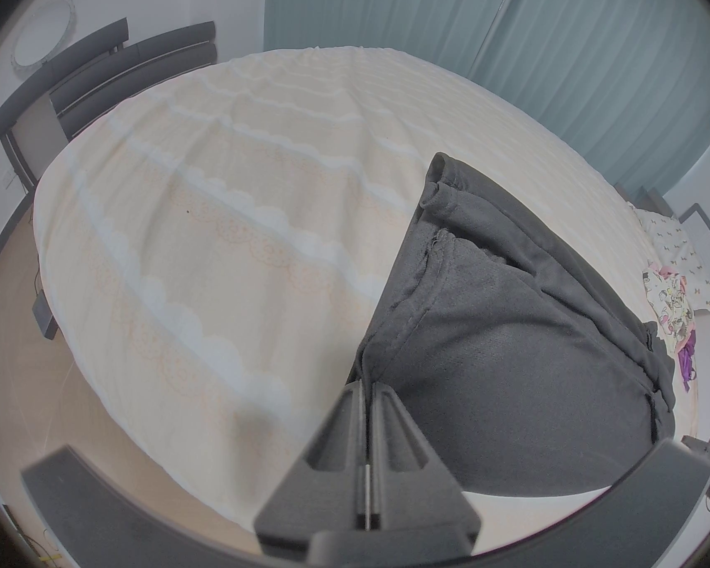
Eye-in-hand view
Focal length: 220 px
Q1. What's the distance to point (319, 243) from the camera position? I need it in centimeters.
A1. 12.6 centimeters

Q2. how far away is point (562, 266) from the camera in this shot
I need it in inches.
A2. 6.1 inches

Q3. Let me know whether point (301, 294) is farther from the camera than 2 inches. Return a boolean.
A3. true

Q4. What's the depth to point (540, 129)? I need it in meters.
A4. 0.549 meters

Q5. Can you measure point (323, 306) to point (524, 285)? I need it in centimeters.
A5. 13.7 centimeters

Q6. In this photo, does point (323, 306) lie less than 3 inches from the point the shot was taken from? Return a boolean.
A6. false

